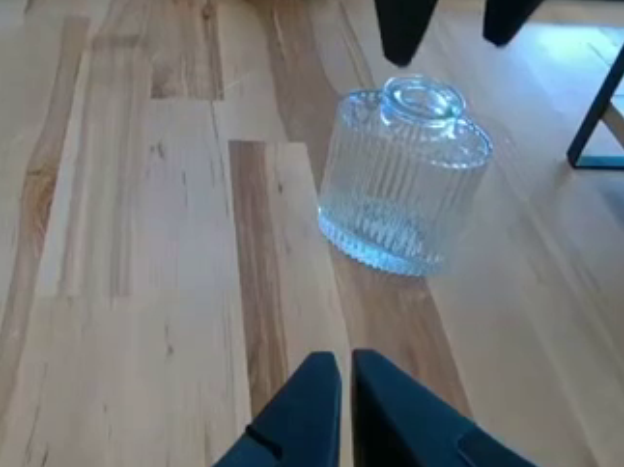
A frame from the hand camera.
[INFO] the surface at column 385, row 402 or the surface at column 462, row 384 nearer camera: The surface at column 385, row 402
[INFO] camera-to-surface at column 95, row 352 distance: 0.244 meters
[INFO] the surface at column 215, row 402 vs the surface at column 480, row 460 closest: The surface at column 480, row 460
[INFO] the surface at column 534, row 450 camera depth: 0.241 meters
